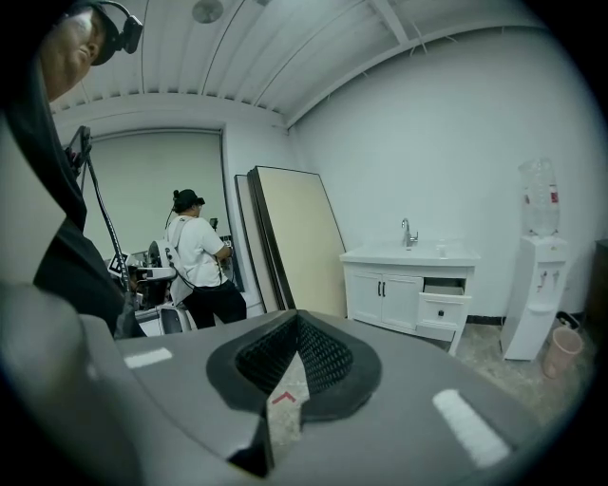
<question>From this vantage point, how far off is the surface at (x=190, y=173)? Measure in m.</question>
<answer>1.389 m.</answer>
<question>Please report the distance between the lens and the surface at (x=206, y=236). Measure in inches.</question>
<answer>39.0 in.</answer>
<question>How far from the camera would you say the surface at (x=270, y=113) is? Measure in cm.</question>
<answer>175.6 cm.</answer>
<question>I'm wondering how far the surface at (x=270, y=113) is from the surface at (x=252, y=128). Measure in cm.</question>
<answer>44.0 cm.</answer>
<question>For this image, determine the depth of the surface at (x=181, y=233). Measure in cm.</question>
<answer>90.0 cm.</answer>
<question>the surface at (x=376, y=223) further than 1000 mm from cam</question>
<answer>Yep.</answer>
